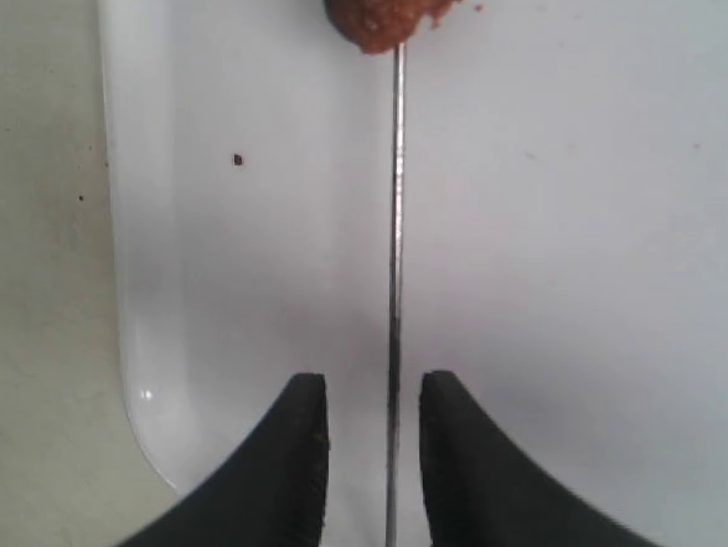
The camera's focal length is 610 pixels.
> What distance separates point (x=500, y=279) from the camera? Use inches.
Approximately 4.9 inches.
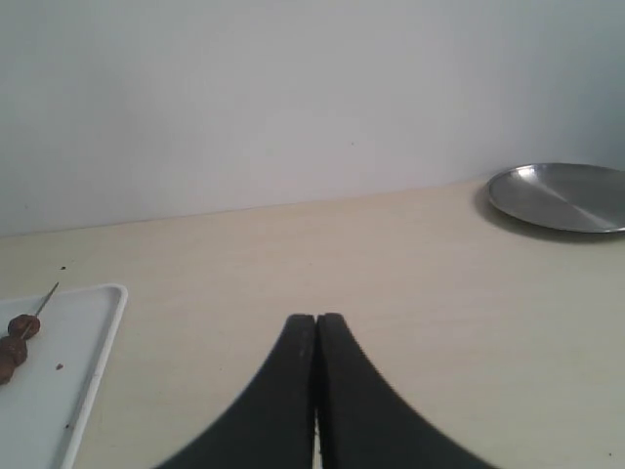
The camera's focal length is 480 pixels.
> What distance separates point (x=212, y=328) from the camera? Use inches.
Approximately 17.5 inches.
